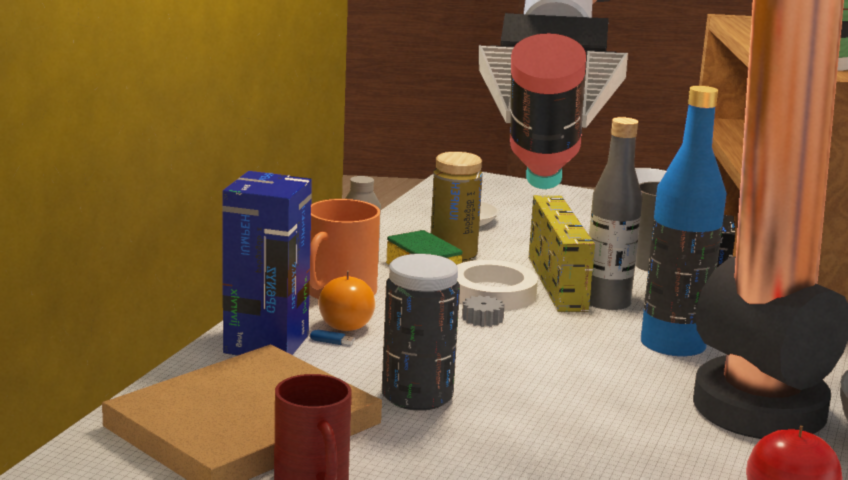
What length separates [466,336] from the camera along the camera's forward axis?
1.53 metres

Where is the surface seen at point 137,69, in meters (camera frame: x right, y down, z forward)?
(-0.351, -0.209, 1.625)

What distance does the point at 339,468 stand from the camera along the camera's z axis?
46.55 inches

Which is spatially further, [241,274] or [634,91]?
[634,91]

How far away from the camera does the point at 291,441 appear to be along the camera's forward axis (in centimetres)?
116.4

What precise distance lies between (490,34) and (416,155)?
1.744 ft

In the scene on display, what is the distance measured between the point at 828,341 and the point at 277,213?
57.4cm

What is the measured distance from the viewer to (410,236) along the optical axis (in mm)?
1727

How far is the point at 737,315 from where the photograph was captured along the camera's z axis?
1.32 meters

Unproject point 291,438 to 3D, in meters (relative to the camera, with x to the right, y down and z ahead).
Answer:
(-0.116, 0.174, 1.163)

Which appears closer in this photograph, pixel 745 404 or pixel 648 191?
pixel 745 404

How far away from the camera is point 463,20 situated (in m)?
4.81

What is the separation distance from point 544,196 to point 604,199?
0.17 meters

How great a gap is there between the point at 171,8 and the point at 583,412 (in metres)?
0.74

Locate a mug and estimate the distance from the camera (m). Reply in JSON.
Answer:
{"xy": [343, 242], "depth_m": 1.580}

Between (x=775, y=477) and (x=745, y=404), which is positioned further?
(x=745, y=404)

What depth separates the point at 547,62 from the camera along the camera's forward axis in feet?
3.41

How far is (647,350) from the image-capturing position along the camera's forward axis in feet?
4.98
